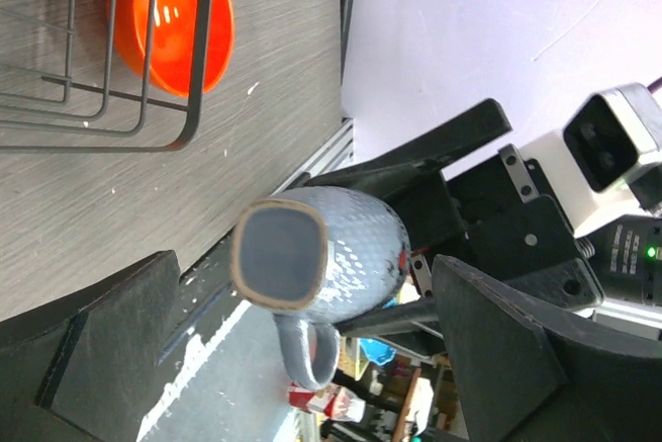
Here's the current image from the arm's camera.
1. Suppose the left side of the image were blacked out. Would the part of the orange-red bowl at (163,70) be hidden?
yes
2. Is the orange-red bowl at (163,70) closer to the image's left edge than to its right edge?
yes
